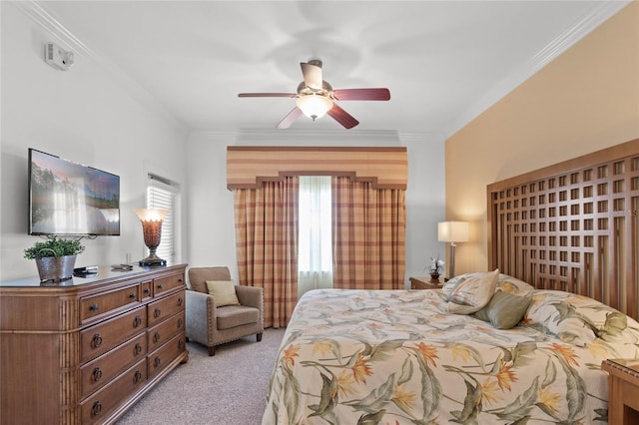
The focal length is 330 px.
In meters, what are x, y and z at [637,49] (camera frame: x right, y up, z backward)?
(1.92, 0.99, -2.02)

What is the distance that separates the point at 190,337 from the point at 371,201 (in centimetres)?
298

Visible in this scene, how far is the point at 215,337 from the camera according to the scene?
3.63 meters

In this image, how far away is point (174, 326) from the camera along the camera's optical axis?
319cm

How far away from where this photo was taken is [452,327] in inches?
88.0

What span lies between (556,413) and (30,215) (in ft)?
10.5

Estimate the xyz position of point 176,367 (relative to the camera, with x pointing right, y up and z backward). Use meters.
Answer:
(-1.42, -1.53, -3.30)

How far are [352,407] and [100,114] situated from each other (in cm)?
308

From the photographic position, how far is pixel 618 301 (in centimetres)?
211

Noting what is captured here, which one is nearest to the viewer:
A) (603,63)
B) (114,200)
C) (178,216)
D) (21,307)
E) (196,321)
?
(21,307)

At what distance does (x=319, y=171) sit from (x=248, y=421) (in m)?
3.29

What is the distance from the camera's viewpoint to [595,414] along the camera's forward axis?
167 cm

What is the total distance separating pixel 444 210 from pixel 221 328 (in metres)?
3.52

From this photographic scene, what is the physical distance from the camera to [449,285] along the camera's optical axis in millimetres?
3150

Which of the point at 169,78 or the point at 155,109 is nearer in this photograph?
the point at 169,78

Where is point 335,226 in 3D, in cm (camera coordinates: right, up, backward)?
(24, -21, -490)

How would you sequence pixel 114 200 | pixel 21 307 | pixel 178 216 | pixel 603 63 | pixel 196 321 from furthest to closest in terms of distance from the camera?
pixel 178 216 → pixel 196 321 → pixel 114 200 → pixel 603 63 → pixel 21 307

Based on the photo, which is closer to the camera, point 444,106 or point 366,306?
point 366,306

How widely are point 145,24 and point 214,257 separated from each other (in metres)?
3.25

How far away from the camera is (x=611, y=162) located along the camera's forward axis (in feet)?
6.99

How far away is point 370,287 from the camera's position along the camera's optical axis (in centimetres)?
488

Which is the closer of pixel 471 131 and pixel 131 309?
pixel 131 309

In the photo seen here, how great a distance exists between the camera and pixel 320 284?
500cm
